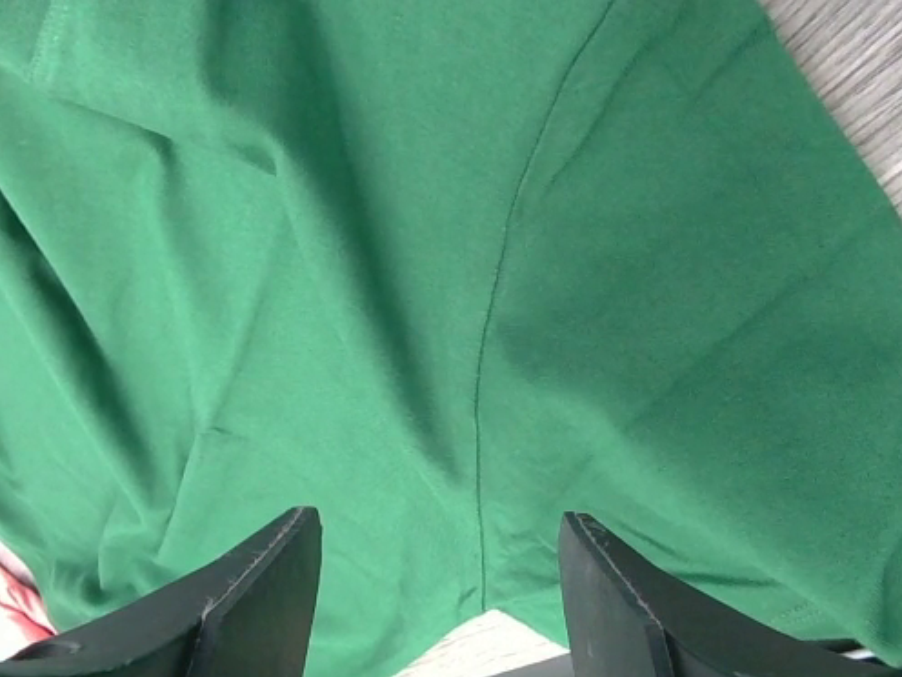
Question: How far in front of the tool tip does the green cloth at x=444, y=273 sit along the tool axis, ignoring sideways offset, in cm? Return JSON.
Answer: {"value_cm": 8.8}

